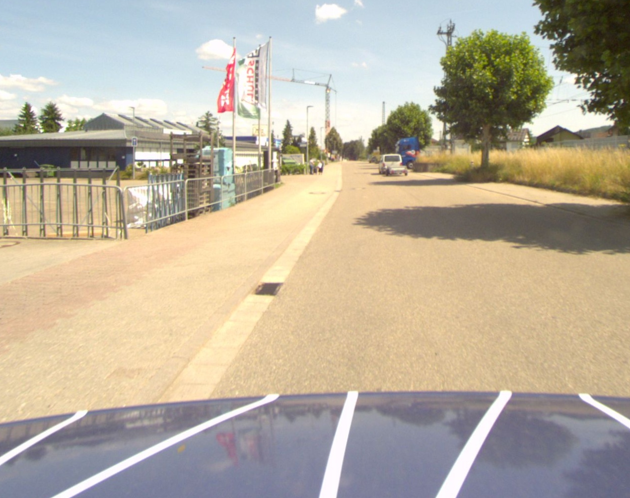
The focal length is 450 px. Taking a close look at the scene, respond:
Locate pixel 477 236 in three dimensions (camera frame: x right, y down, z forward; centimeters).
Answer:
(347, -27, 939)

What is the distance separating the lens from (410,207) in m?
15.1

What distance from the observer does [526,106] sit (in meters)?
22.6

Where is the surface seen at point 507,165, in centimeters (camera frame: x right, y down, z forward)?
(1212, -520, 2686)

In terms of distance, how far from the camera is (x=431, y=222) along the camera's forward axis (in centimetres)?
1162

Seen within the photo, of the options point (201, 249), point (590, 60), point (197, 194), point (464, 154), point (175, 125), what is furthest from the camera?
point (175, 125)

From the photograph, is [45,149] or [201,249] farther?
[45,149]

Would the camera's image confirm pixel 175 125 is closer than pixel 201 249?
No

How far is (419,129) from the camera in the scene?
188 feet

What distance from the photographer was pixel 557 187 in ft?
60.2

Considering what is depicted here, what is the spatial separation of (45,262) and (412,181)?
24.3m

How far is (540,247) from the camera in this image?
27.6 feet

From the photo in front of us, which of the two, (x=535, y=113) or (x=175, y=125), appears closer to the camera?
(x=535, y=113)

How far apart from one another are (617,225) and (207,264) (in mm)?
9258

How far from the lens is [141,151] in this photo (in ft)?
152

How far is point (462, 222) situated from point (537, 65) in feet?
56.8

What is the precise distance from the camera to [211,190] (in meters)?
15.1

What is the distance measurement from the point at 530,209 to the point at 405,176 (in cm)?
2259

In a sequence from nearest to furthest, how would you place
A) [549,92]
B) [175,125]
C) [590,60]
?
[590,60], [549,92], [175,125]

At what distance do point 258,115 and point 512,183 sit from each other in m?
14.7

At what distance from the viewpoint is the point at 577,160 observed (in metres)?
18.0

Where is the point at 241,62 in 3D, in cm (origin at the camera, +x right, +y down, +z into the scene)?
(-421, -1077, 2519)

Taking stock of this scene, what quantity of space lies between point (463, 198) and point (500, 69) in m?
9.84
